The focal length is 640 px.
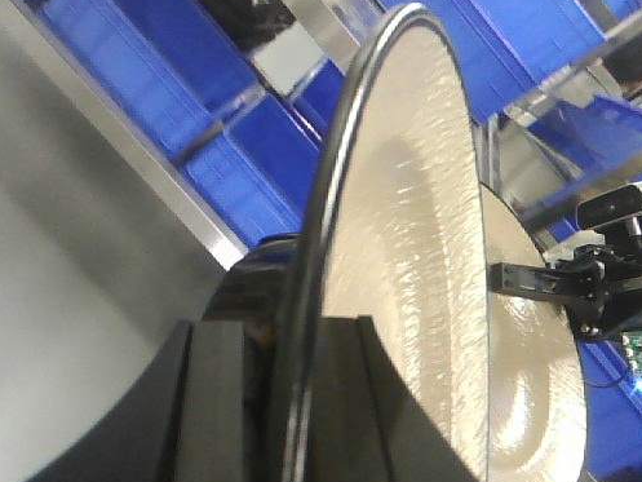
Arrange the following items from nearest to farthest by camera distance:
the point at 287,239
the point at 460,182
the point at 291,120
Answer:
the point at 287,239 < the point at 460,182 < the point at 291,120

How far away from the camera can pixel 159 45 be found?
61.47 inches

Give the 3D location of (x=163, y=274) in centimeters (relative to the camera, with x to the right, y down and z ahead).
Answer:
(-43.0, 9.2, 172.2)

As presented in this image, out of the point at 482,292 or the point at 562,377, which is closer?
the point at 482,292

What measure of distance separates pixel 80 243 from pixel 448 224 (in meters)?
1.47

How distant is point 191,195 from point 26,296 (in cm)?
42.7

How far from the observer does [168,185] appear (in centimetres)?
132.9

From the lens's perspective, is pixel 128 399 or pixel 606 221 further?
pixel 606 221

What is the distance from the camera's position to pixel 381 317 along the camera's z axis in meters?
0.21

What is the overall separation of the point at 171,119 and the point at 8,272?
1.615ft

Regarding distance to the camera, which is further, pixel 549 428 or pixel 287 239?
pixel 549 428

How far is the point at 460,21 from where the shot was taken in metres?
1.44

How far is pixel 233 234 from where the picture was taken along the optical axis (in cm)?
137.1

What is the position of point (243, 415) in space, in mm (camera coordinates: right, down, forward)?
(-11, 24, 87)

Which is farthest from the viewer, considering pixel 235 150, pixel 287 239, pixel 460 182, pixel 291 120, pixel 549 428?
pixel 291 120

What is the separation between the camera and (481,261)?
0.846 feet

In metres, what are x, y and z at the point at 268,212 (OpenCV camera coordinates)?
(-0.111, -0.059, 1.329)

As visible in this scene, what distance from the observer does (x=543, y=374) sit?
45.3 cm

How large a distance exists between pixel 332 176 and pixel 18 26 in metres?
1.37

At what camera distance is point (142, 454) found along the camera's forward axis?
0.248 feet

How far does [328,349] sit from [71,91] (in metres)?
1.34

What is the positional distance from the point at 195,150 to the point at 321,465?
1.31 meters

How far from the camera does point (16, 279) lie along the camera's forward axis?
53.82 inches
